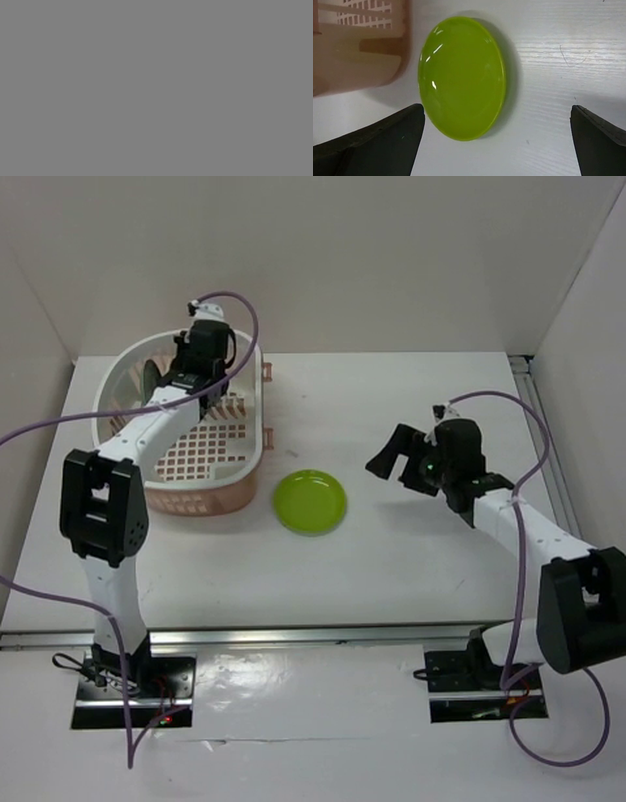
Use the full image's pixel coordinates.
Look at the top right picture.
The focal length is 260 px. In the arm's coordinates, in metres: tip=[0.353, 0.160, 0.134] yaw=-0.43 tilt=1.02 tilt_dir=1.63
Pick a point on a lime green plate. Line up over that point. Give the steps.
Lime green plate: pixel (463, 79)
Where the gripper would land: (575, 96)
Gap right in the picture ≈ -0.140 m
Gap up in the picture ≈ 0.014 m
Picture right, in the arm's axes = (cos(yaw), sin(yaw)) = (cos(-0.43), sin(-0.43)) = (0.909, -0.417)
Picture up, in the arm's axes = (-sin(yaw), cos(yaw)) = (0.417, 0.909)
Move = gap right × picture right + gap up × picture up = -0.140 × (0.909, -0.417) + 0.014 × (0.417, 0.909) = (-0.121, 0.071) m
Goal = tip + move = (0.353, 0.160) + (-0.121, 0.071) = (0.232, 0.231) m
Length of the move = √((-0.121)² + 0.071²) = 0.140 m
Lined up before moving (within 0.02 m)? 0.140 ≥ 0.02, so no
